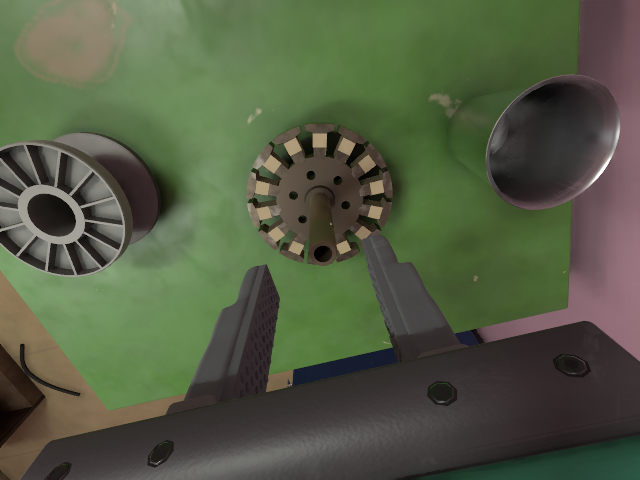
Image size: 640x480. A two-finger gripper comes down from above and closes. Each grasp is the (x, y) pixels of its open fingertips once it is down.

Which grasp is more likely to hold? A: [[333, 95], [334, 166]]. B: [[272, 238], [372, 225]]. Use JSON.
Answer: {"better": "B", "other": "finger_hits_object"}

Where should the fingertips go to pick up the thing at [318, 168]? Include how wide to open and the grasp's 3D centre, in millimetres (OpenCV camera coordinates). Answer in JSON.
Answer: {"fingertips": [[273, 221], [368, 239]], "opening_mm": 57, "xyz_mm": [1, -6, 195]}

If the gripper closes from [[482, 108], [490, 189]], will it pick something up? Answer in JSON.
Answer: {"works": false, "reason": "too_narrow"}

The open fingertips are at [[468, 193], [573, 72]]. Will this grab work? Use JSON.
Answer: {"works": true}

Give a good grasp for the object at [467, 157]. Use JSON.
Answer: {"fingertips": [[492, 206], [554, 64]]}

